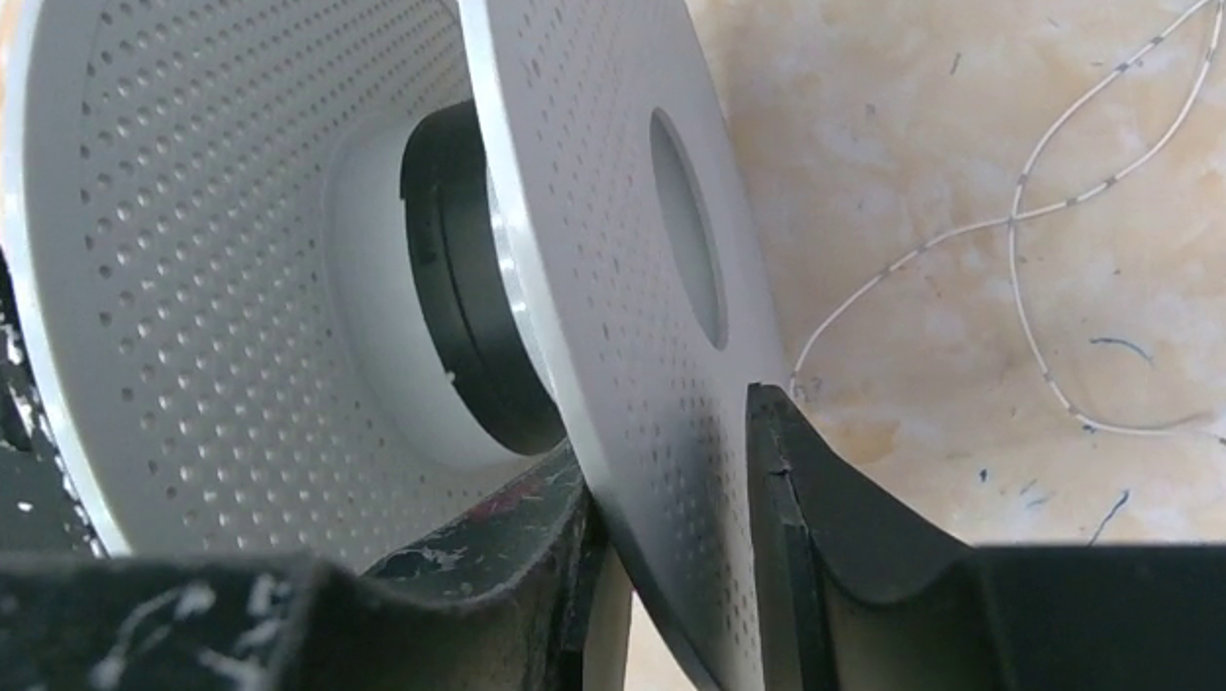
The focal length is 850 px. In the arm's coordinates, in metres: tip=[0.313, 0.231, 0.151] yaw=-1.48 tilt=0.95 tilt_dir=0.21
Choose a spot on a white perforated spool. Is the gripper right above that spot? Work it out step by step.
White perforated spool: at (583, 52)
Going straight down, the gripper lands at: (698, 399)
Gap right in the image ≈ -0.012 m
Gap up in the image ≈ 0.052 m
Image right, in the arm's axes = (cos(yaw), sin(yaw)) = (cos(-1.48), sin(-1.48)) = (0.091, -0.996)
Image up, in the arm's axes = (-sin(yaw), cos(yaw)) = (0.996, 0.091)
Move = gap right · image right + gap up · image up = -0.012 · (0.091, -0.996) + 0.052 · (0.996, 0.091) = (0.051, 0.017) m
New position = tip + move = (0.313, 0.231) + (0.051, 0.017) = (0.364, 0.248) m
Distance to move = √(0.051² + 0.017²) = 0.054 m
Lined up (within 0.02 m)? 0.054 ≥ 0.02, so no
